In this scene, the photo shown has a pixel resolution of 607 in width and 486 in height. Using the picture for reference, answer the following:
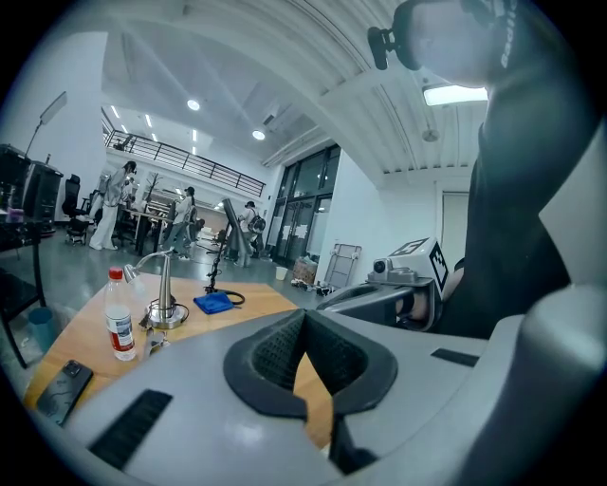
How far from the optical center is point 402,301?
0.417 ft

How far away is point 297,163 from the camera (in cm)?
542.9

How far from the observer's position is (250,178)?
5.863m

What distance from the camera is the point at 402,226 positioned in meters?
2.160

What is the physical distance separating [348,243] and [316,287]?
1.131 meters

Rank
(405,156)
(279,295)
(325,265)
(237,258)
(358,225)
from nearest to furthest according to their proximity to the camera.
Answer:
1. (279,295)
2. (405,156)
3. (358,225)
4. (325,265)
5. (237,258)

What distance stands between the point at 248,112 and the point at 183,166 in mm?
3144

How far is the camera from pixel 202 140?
421.9 cm

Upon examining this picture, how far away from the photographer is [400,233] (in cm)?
216.5

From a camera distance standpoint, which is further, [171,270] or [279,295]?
[171,270]

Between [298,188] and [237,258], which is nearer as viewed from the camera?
[237,258]

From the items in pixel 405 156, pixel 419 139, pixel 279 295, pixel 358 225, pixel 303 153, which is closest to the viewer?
pixel 279 295

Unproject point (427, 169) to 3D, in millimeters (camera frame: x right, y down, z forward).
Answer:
(2209, -1290, 1920)

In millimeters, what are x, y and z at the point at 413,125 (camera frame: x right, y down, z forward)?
(1383, -1465, 1240)

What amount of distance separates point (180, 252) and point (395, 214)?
4.602 metres

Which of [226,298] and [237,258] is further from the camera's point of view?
[237,258]

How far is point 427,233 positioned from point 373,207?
3.614 feet

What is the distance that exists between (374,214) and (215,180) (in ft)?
18.960

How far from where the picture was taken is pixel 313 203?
4255 millimetres

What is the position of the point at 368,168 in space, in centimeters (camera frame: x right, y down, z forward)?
(109.4, -123.4, 213.9)

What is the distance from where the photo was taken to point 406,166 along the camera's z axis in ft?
6.826

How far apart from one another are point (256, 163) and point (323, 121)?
5474 millimetres

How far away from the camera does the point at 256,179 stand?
599.5 centimetres
